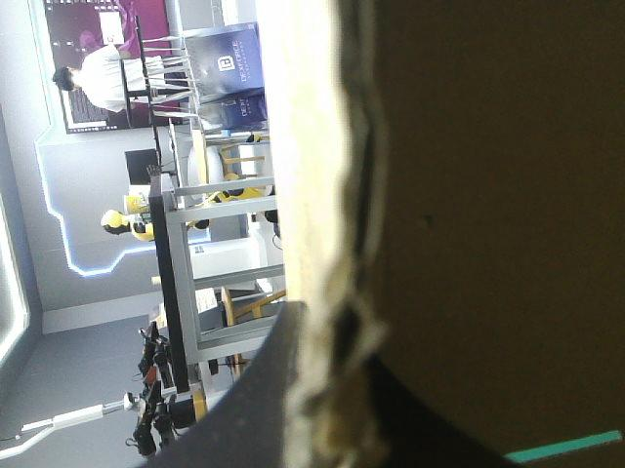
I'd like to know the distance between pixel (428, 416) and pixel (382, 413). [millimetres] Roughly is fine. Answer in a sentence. The 3D distance between pixel (428, 416) and pixel (382, 413) comes to 6 mm.
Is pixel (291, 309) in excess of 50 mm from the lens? yes
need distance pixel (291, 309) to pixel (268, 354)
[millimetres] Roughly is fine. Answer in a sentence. The distance of pixel (291, 309) from pixel (268, 354) is about 21 mm.
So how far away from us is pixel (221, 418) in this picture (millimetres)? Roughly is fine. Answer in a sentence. Pixel (221, 418) lies at roughly 71 mm from the camera.
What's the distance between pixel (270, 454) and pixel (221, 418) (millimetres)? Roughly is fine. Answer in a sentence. The straight-line distance between pixel (270, 454) and pixel (221, 418) is 13 mm.
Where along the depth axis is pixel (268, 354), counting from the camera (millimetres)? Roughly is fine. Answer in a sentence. From the viewpoint of this photo, pixel (268, 354) is 90 mm away.
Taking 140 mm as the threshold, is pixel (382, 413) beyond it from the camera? no
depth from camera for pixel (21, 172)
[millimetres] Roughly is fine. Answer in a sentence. Pixel (21, 172) lies at roughly 4143 mm from the camera.
